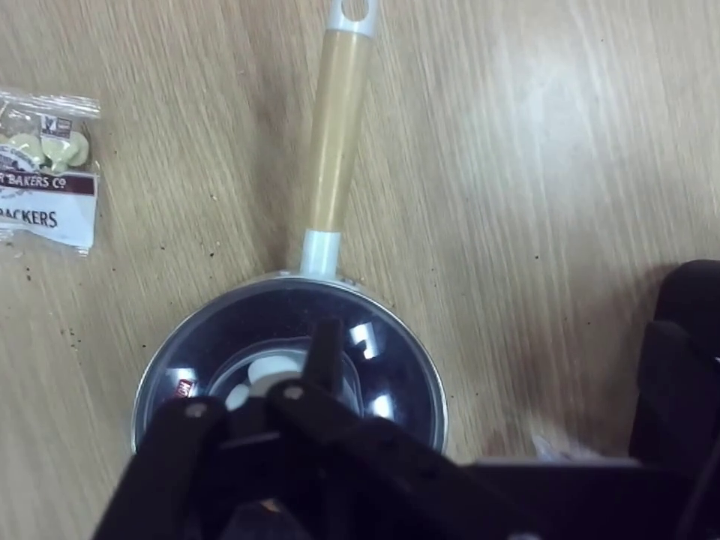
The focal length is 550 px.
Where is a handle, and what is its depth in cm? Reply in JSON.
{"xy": [348, 40], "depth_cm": 26.7}
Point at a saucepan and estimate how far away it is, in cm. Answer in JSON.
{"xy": [238, 346], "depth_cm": 28.4}
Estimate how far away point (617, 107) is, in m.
0.382
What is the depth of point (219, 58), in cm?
34.9
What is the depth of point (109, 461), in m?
0.370
